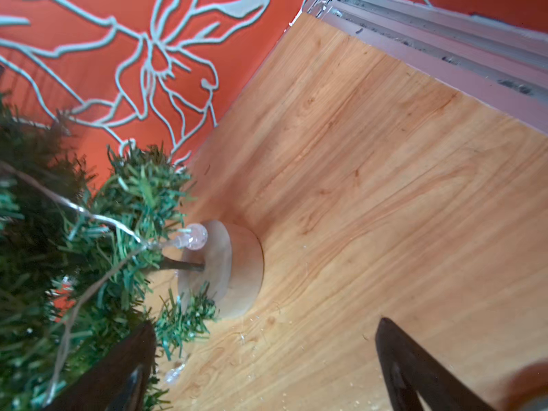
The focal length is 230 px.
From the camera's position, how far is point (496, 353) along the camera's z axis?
0.146m

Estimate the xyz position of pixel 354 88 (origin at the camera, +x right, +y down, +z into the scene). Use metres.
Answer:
(0.091, -0.124, 0.261)

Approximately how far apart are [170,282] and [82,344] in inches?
10.06

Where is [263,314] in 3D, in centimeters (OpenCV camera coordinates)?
(-1.2, 11.4, 26.1)

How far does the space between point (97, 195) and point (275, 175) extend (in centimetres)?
19.8

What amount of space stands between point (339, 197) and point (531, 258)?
0.134m

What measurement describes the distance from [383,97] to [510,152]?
0.113m

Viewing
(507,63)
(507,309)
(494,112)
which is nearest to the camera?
(507,309)

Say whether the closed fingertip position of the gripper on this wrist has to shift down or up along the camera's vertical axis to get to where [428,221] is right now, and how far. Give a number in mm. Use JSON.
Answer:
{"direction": "up", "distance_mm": 37}

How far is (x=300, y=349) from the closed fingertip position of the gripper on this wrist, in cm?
15.2

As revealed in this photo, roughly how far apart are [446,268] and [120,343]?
200 mm

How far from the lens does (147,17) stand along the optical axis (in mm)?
329

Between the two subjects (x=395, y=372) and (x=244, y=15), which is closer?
(x=395, y=372)

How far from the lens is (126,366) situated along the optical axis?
7.6 cm

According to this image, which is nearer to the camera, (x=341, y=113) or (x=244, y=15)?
(x=341, y=113)

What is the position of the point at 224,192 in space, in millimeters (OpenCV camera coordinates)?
(-81, -20, 368)

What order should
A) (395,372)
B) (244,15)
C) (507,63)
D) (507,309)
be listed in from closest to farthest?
(395,372) < (507,309) < (507,63) < (244,15)

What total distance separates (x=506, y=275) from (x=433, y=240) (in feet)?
0.138

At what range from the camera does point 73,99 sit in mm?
357

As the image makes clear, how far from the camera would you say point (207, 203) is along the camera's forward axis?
392 mm

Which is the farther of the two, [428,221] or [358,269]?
[358,269]

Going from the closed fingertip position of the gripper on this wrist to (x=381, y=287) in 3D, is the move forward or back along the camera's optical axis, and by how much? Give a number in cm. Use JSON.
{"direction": "forward", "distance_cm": 9.7}

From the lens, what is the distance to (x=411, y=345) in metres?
0.078

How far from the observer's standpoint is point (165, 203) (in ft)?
0.453

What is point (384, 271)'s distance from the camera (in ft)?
0.640

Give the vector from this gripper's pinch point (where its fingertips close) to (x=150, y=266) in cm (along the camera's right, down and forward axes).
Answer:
(-8.1, -1.0, 5.7)

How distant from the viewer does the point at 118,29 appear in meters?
0.325
